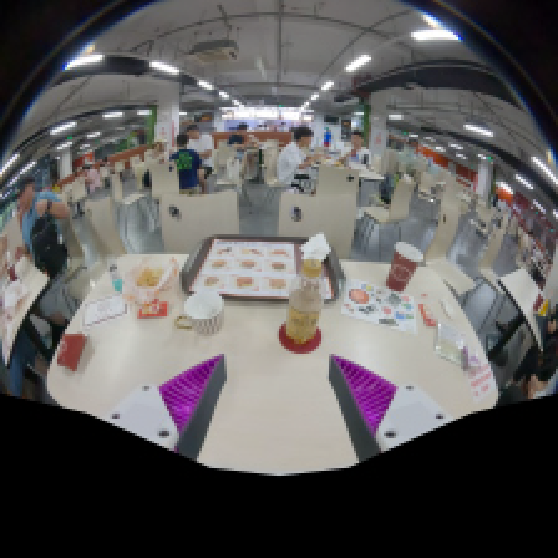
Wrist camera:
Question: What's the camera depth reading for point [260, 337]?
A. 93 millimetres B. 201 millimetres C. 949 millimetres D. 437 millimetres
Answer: D

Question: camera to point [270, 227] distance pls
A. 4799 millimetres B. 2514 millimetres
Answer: B

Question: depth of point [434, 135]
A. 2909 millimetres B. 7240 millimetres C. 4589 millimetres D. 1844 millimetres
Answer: C

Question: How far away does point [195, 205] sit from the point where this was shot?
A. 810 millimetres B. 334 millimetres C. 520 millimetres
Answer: A

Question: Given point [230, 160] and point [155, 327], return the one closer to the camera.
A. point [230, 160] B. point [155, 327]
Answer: B

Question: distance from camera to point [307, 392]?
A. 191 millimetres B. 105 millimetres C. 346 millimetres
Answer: C

